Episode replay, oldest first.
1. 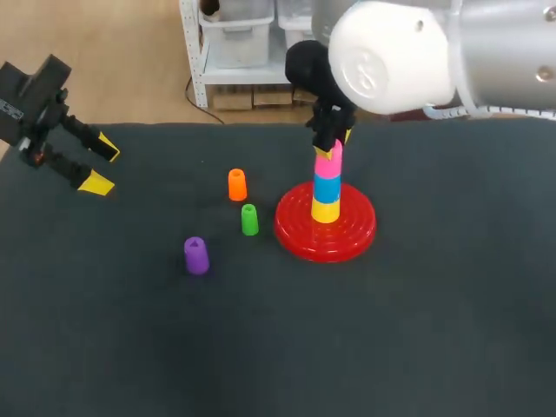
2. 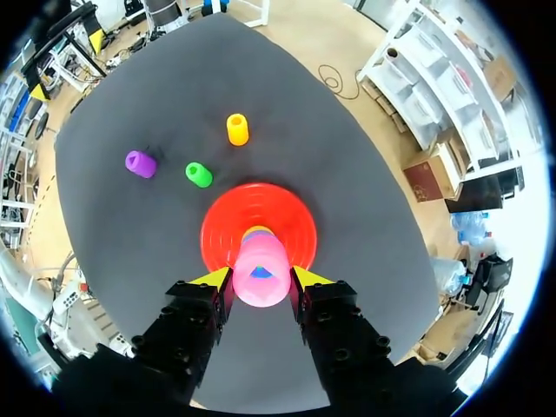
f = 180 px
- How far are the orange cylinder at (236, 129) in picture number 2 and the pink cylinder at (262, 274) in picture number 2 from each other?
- 0.203 metres
